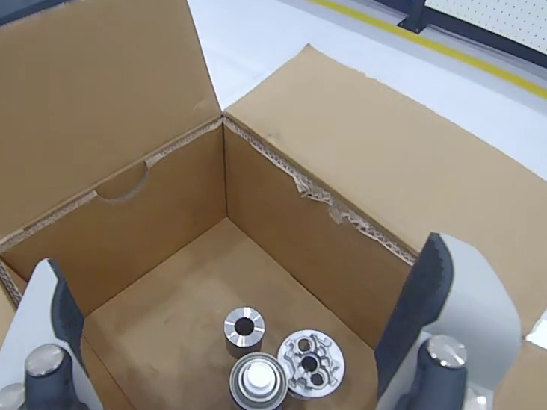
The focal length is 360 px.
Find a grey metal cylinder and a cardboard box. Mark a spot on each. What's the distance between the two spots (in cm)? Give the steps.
Grey metal cylinder: pixel (243, 325), depth ~ 34.1 cm
Cardboard box: pixel (76, 131), depth ~ 26.0 cm
Offset across the image ~ 20.2 cm
Depth offset = 34.1 - 26.0 = 8.1 cm
Distance = sqrt(offset across the image**2 + depth offset**2) = sqrt(20.2**2 + 8.1**2) = 21.8 cm
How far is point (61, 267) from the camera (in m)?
0.305
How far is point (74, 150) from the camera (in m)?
0.263
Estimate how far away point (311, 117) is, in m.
0.325
